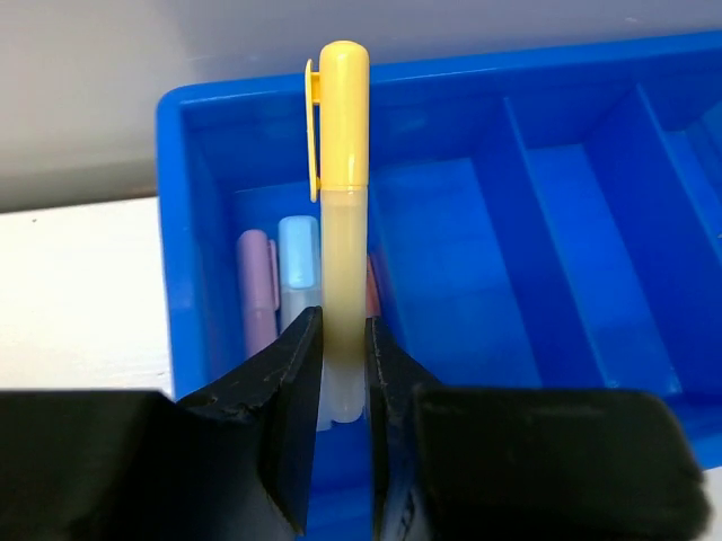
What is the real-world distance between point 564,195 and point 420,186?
0.314 ft

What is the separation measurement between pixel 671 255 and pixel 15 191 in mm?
385

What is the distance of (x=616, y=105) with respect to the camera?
26.2cm

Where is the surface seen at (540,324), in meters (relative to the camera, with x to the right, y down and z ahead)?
(0.096, 0.026, 0.236)

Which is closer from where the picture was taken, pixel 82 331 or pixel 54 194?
pixel 82 331

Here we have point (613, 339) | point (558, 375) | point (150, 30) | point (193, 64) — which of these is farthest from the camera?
point (613, 339)

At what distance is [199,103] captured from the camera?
193 mm

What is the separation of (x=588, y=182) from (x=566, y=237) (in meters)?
0.04

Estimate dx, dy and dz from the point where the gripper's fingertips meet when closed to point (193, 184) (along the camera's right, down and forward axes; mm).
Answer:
(-66, -56, 41)

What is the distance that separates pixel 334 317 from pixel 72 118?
0.19 meters

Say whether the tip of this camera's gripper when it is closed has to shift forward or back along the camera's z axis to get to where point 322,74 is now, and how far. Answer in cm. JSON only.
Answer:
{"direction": "back", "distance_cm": 2.8}

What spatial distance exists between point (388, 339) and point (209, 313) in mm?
90

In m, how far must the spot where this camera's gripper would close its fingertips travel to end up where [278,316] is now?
0.10

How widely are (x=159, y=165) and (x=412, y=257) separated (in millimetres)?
144

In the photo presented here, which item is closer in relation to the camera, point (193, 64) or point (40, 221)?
point (193, 64)

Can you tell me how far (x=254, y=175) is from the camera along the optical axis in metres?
0.25

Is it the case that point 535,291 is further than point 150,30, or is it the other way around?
point 535,291

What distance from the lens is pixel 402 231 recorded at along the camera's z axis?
268 mm

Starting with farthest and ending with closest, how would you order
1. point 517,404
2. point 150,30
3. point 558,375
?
1. point 558,375
2. point 150,30
3. point 517,404

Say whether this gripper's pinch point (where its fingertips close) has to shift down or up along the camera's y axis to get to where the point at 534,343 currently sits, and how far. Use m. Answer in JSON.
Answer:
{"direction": "down", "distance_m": 0.022}

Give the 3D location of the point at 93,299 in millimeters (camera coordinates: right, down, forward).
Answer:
(-151, 14, 248)

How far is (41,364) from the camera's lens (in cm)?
23.5

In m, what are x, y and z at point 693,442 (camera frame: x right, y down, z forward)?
(0.131, 0.066, 0.172)

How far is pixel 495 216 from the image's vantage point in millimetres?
267

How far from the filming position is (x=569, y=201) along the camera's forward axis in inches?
11.24

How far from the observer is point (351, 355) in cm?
14.1

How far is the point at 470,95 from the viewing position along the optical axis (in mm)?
226
